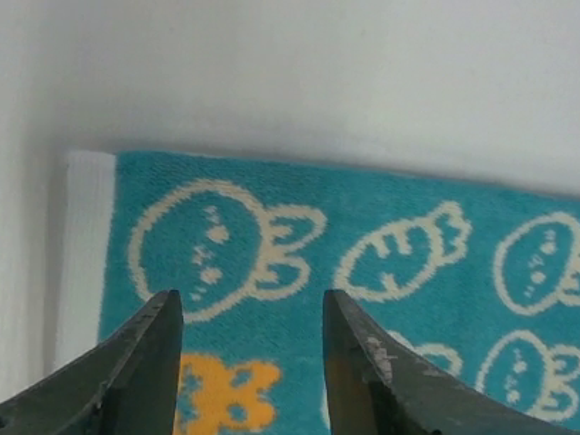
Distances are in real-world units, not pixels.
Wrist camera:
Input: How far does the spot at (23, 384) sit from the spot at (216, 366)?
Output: Best guess: 6.8 centimeters.
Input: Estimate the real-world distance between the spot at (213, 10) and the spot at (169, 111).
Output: I'd say 3.7 centimeters.
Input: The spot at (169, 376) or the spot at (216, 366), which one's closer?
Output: That's the spot at (169, 376).
